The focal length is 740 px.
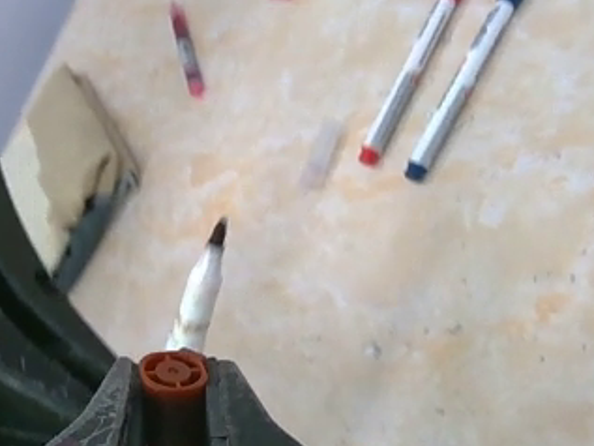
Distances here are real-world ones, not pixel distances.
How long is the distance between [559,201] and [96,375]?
0.735 feet

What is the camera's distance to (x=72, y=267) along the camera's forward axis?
1.755 ft

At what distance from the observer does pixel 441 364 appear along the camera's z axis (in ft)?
1.10

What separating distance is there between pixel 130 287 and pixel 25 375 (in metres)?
0.32

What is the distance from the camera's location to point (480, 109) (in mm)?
383

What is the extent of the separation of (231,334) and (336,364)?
0.08 metres

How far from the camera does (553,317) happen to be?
31.5 centimetres

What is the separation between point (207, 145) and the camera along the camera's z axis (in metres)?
0.51

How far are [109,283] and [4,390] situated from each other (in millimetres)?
330

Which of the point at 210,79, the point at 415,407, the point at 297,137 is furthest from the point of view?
the point at 210,79

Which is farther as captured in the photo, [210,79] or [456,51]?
[210,79]

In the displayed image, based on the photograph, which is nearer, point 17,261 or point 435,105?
point 17,261

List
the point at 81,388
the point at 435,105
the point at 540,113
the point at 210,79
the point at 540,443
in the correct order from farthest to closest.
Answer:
the point at 210,79 → the point at 435,105 → the point at 540,113 → the point at 540,443 → the point at 81,388

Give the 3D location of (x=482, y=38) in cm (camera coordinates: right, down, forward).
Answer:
(9.1, -9.1, 38.9)

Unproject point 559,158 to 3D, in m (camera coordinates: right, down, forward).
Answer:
(0.115, -0.028, 0.347)

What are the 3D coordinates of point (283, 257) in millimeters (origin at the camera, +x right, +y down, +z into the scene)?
(-8, 20, 423)

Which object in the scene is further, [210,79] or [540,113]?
[210,79]

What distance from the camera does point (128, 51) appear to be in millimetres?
640

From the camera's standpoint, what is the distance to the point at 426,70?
16.41 inches

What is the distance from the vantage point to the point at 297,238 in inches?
16.66

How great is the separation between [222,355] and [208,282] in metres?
0.25

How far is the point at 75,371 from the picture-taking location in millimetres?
199

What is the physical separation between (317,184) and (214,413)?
0.32m
